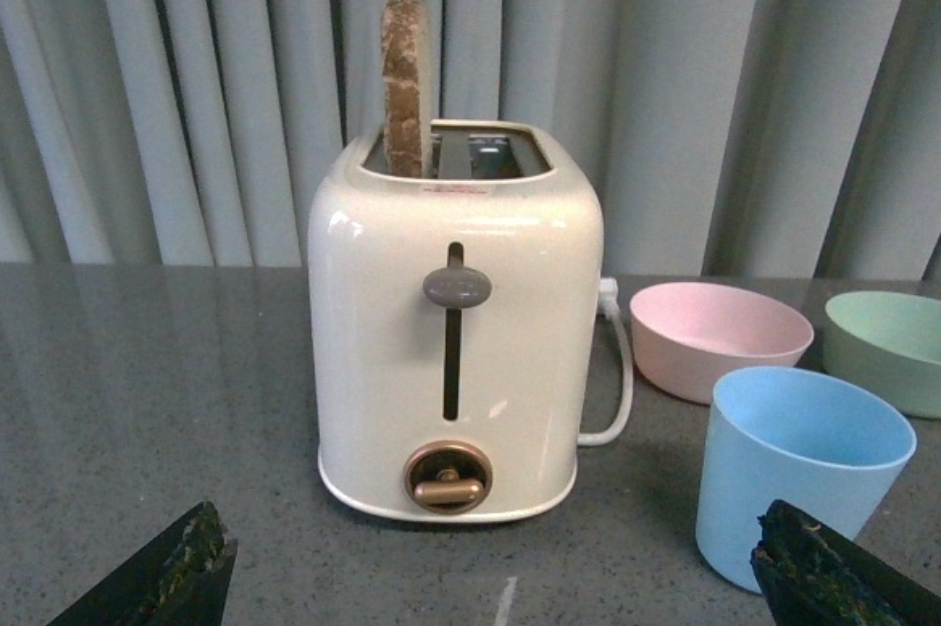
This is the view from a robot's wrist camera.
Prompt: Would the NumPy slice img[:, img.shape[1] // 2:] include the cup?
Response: yes

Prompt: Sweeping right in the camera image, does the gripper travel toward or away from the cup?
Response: toward

